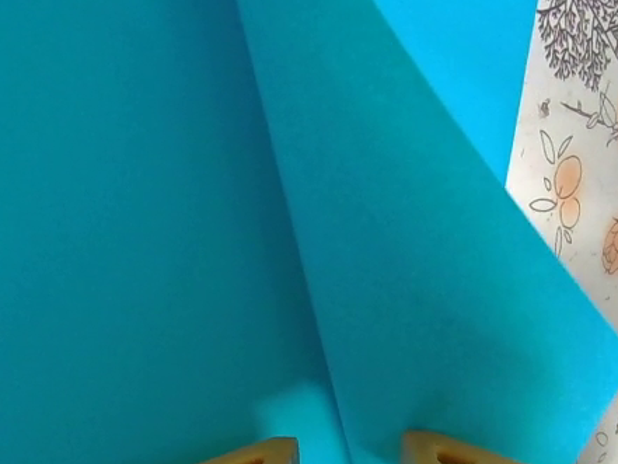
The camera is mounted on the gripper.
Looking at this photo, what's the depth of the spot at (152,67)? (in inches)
3.2 inches
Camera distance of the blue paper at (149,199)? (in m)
0.083 meters
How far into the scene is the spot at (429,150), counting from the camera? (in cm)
8.2 centimeters
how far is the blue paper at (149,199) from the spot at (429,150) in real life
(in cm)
4.2 centimeters
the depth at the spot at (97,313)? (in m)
0.081 meters
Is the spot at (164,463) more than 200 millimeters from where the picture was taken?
no
